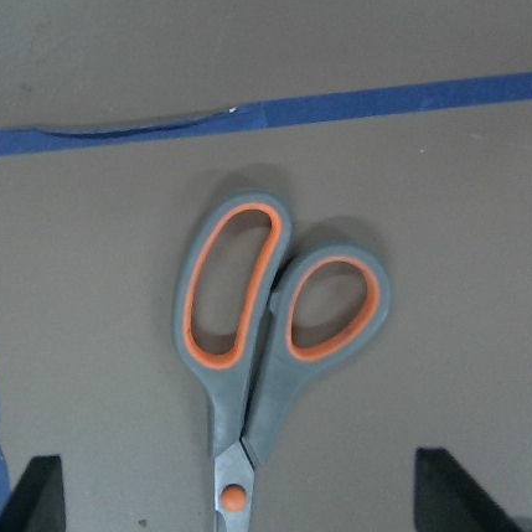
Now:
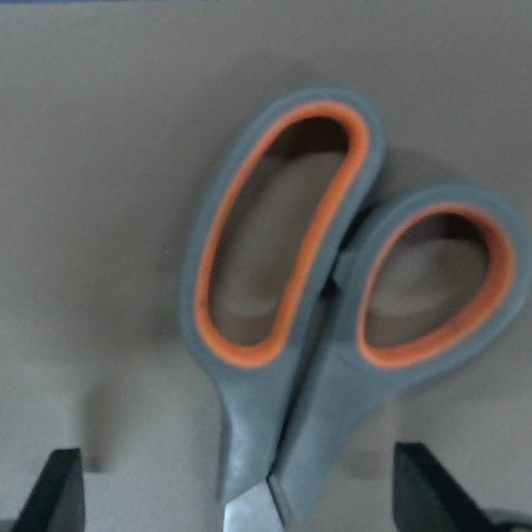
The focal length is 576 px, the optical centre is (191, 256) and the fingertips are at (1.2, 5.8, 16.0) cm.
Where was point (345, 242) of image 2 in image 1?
[274, 286]
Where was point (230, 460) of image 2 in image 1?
[215, 429]
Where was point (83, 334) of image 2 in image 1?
[111, 357]
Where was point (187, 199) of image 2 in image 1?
[173, 264]
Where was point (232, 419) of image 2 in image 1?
[214, 403]
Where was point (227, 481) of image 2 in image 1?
[214, 443]
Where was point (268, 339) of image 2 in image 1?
[232, 349]
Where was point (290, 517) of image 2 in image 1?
[257, 463]
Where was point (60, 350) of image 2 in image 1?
[97, 370]
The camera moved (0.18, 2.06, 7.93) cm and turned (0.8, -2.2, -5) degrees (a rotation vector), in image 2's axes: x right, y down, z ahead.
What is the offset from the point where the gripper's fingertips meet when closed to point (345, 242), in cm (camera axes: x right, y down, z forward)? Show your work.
In image 1: (274, 286)
Lens distortion: small
Without the rotation = (274, 286) rotated by (-0.8, 2.2, 5) degrees = (293, 302)
Parallax in y = 302 − 242 = 60 px
Pixels from centre = 302 − 256 = 46 px
Depth = (focal length × move down − pixels from centre × move ahead) ÷ parallax = (576 × 2.06 − 46 × 7.93) ÷ 60 = (1186.56 − 364.78) ÷ 60 = 821.78 ÷ 60 = 13.7 cm
Right of the camera = (x − centre x) × depth ÷ focal length = (345 − 191) × 13.7 ÷ 576 = 3.7 cm
Down from the camera = (y − centre y) × depth ÷ focal length = (242 − 256) × 13.7 ÷ 576 = -0.3 cm
Offset = (right, down, depth) − fingertips = (3.7, -0.3, 13.7) − (1.2, 5.8, 16.0) = (2.5, -6.1, -2.3) cm
Between the fingers? no
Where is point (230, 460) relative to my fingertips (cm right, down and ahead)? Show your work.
In image 1: (215, 429)
Lens distortion: small
Without the rotation = (215, 429) rotated by (-0.8, 2.2, 5) degrees = (222, 441)
Parallax in y = 441 − 460 = -19 px
Pixels from centre = 441 − 256 = 185 px
Depth = (focal length × move down − pixels from centre × move ahead) ÷ parallax = (576 × 2.06 − 185 × 7.93) ÷ (-19) = (1186.56 − 1467.05) ÷ (-19) = -280.49 ÷ (-19) = 14.8 cm
Right of the camera = (x − centre x) × depth ÷ focal length = (230 − 191) × 14.8 ÷ 576 = 1.0 cm
Down from the camera = (y − centre y) × depth ÷ focal length = (460 − 256) × 14.8 ÷ 576 = 5.2 cm
Offset = (right, down, depth) − fingertips = (1.0, 5.2, 14.8) − (1.2, 5.8, 16.0) = (-0.2, -0.6, -1.2) cm
Between the fingers? yes
